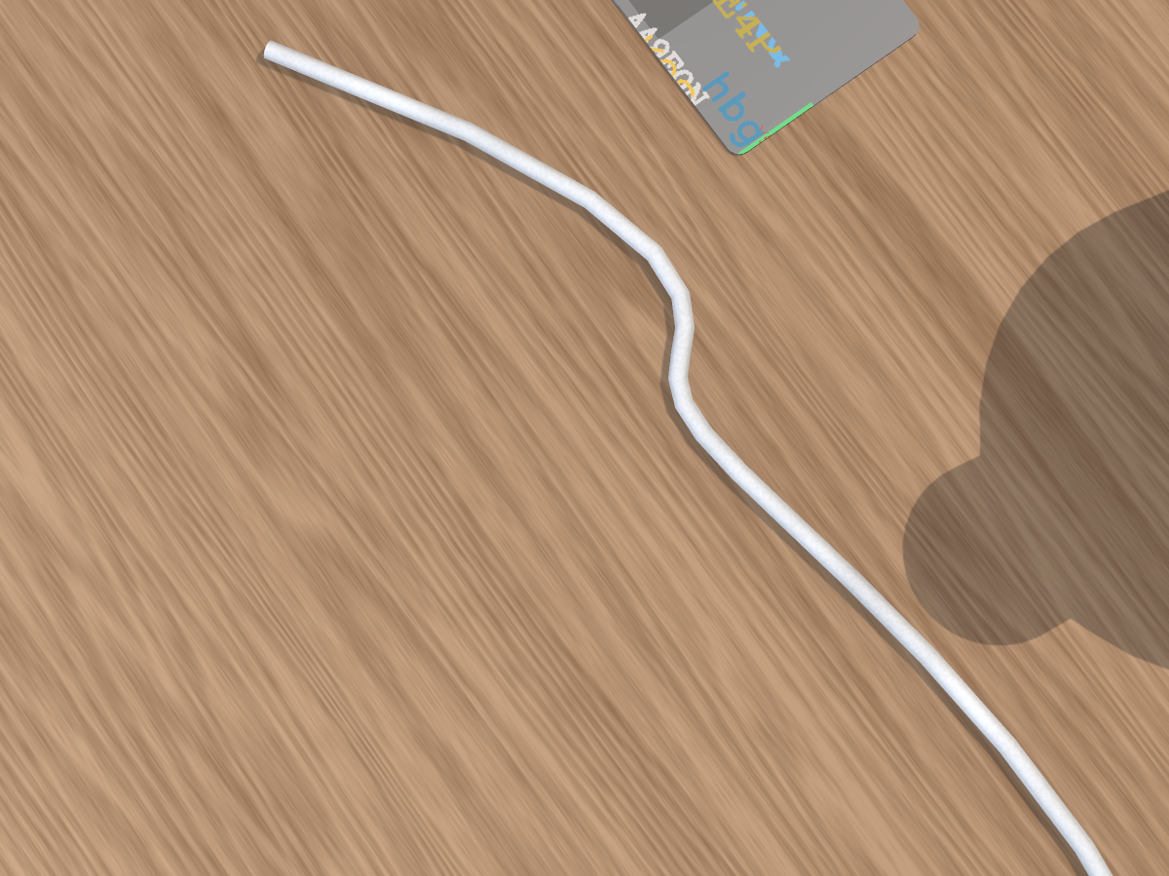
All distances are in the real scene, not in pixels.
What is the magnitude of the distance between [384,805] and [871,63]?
19.8 cm

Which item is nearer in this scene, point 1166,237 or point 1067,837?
point 1067,837

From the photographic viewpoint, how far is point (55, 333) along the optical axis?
13.97 inches

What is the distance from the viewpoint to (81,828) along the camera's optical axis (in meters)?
0.338

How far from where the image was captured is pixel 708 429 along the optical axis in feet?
1.141

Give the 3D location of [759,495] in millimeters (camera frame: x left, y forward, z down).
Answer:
(-38, 346, 13)

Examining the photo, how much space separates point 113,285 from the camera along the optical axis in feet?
1.170

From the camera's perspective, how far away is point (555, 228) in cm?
35.9

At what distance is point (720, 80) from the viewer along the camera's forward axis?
364 millimetres

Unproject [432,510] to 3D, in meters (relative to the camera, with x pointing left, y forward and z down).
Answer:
(0.033, 0.349, 0.016)

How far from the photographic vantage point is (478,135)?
1.174 ft

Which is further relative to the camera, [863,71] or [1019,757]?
[863,71]

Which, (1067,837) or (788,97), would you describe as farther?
(788,97)

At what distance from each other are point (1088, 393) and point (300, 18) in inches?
7.78

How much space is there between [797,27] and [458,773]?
0.184m

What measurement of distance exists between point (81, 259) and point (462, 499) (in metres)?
0.102

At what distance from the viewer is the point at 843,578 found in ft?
1.126

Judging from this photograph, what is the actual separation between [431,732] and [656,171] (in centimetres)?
13.4

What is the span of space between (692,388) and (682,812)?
0.092 m

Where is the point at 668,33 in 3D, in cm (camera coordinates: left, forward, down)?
(-1.9, 36.6, -9.3)

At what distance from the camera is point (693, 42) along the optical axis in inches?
14.38
